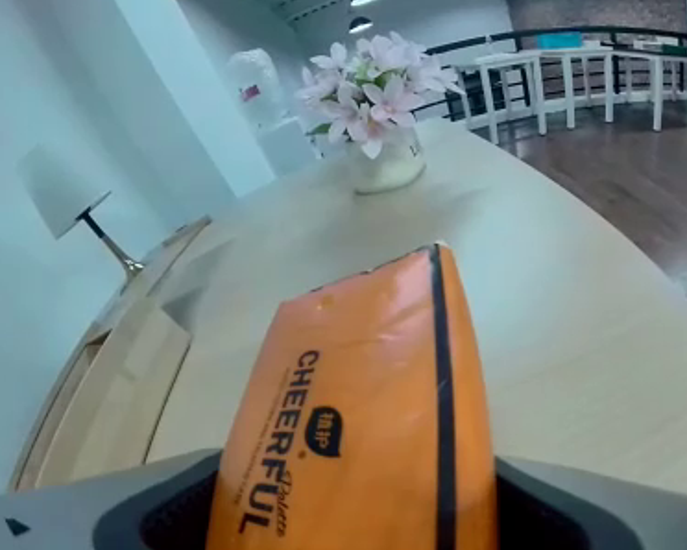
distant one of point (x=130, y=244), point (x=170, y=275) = point (x=130, y=244)
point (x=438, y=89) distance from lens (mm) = 293
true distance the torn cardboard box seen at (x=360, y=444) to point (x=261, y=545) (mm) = not in frame
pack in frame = 1
